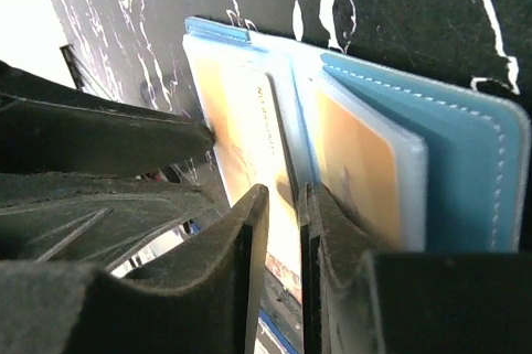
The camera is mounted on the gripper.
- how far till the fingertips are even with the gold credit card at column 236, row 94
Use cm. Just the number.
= 2.9
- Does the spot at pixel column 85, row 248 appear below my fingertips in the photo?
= yes
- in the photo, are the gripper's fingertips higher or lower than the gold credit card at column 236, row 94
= lower
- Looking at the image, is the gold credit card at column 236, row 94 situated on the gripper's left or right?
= left
